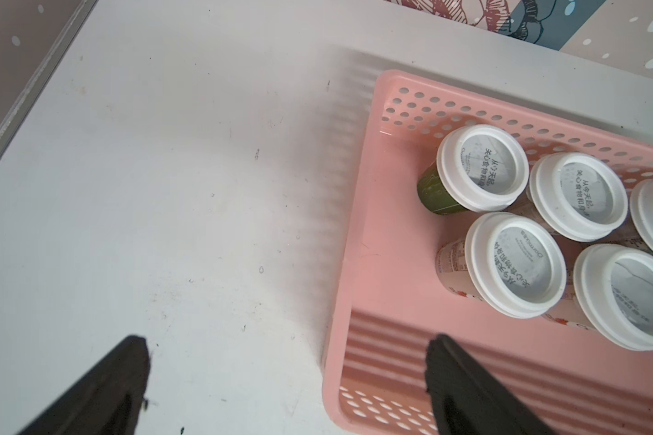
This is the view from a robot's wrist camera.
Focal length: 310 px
Operator: If we want the Chobani cup at 477,176 and the small cup at 628,290 less likely to touch, which way should the Chobani cup at 477,176 be nudged sideways in the picture, left or right?
Robot: left
Operator: If a robot asked for the item further right, in the camera's view, chose wrongly, which did it take, the Chobani cup at 477,176 or the small cup at 628,290?
Robot: the Chobani cup
Operator: Using screen coordinates where y increases downward, is the dy needed to move a cursor from the small cup at 628,290 to the Chobani cup at 477,176 positive or negative?
Robot: negative
